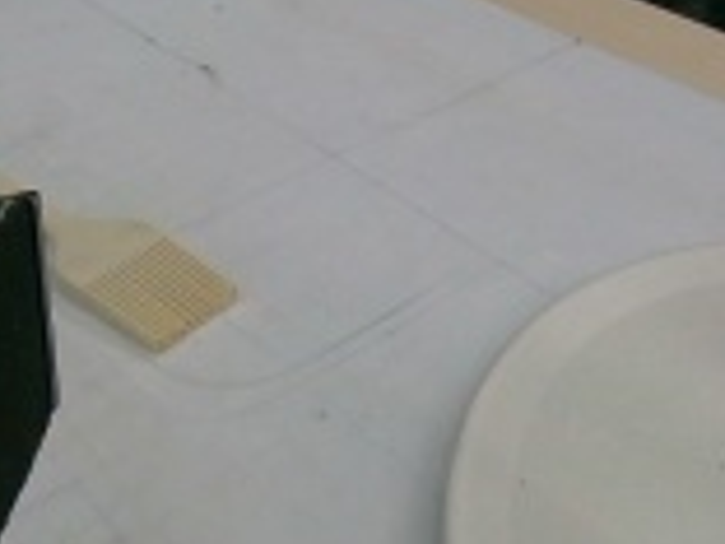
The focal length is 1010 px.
shallower of pixel <490, 248> and pixel <271, 76>: pixel <490, 248>
brush (x, y): <123, 276>
pixel <652, 206> distance from lens: 30.9 centimetres
